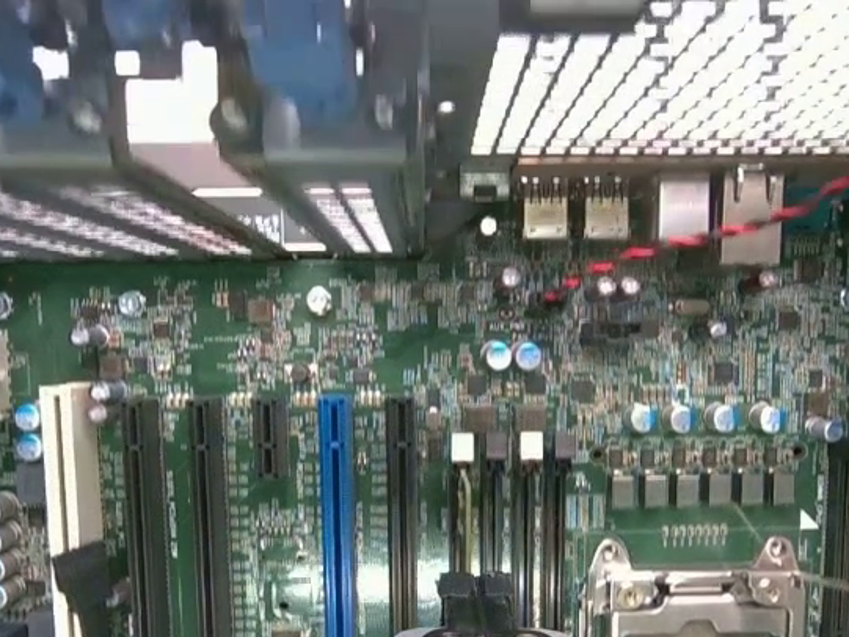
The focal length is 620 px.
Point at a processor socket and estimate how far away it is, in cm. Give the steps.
Position in the image: (694, 603)
Endpoints: (581, 604), (805, 619)
Size in the image = √((805 - 581)² + (619 - 604)²) = 225 px
True size ≈ 7.6 cm
Depth = focal length × true size / size in the image = 620 × 7.6 / 225 = 20.9 cm
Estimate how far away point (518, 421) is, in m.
0.19
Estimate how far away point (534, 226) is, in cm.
17.9
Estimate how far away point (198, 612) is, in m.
0.20
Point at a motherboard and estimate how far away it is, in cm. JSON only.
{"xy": [256, 314], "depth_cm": 19.3}
